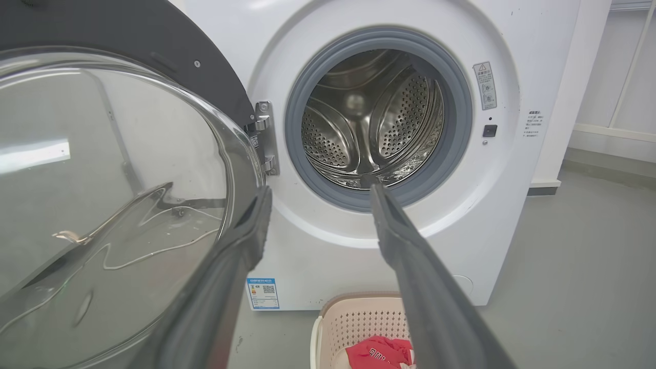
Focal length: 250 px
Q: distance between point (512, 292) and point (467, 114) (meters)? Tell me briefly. The estimated distance from point (467, 114) to point (512, 292) is 0.582 meters.
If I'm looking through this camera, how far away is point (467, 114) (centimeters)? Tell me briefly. The camera sees point (467, 114) at a depth of 44.9 centimeters.
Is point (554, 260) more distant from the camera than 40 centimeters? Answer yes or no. Yes.
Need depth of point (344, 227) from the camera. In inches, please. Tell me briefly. Point (344, 227) lies at roughly 21.8 inches from the camera.
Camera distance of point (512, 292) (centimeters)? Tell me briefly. The distance between the lens and point (512, 292) is 69.8 centimeters.
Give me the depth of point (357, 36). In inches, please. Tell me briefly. Point (357, 36) has a depth from the camera of 15.9 inches.
